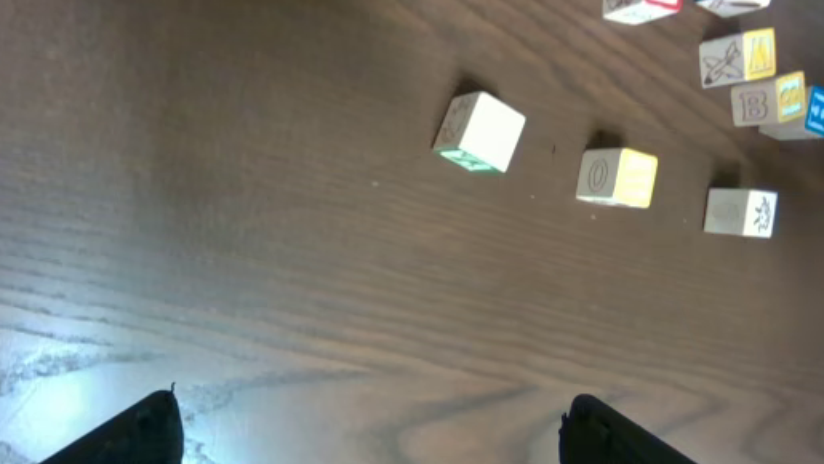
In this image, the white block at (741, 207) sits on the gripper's right.
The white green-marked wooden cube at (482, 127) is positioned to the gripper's right.
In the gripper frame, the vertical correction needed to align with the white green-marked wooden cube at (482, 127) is 9 mm up.
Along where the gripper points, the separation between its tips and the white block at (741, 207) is 245 mm.
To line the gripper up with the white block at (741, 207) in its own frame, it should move 244 mm right and 60 mm down.
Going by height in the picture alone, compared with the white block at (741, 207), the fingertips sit lower.
